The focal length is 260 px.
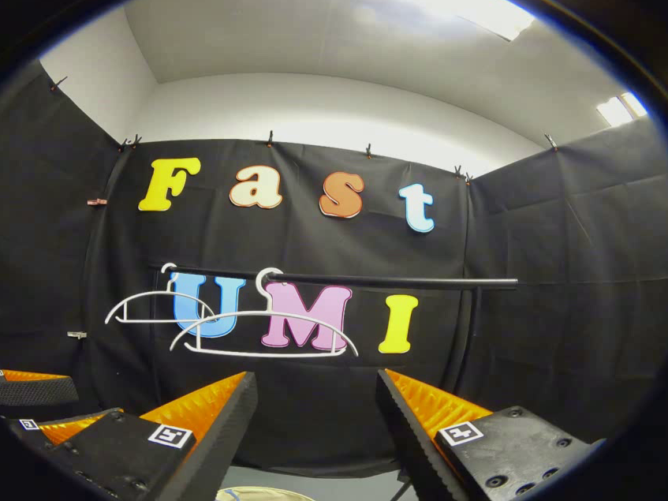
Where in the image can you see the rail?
[390, 282]

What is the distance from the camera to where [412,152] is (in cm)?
115.2

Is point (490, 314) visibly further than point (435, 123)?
No

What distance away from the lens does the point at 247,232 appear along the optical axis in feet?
2.825

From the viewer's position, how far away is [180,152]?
2.877ft

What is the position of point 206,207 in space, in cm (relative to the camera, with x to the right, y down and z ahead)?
(-47.7, -19.1, 85.4)

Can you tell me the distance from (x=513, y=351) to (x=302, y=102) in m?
1.666

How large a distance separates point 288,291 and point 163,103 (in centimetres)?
130.3

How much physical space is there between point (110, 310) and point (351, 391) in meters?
1.038

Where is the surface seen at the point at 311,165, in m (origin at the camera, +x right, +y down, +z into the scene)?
(-0.086, -0.385, 0.950)

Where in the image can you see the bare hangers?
[265,330]

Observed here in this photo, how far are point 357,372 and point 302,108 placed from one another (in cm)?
140.4

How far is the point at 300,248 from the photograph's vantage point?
87.2 cm

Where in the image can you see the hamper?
(281, 496)

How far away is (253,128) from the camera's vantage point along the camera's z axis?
3.388 feet

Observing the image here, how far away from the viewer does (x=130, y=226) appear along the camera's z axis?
0.777 m

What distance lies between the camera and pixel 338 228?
0.918 m

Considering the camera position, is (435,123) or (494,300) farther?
(435,123)

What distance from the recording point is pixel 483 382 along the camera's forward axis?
0.812m
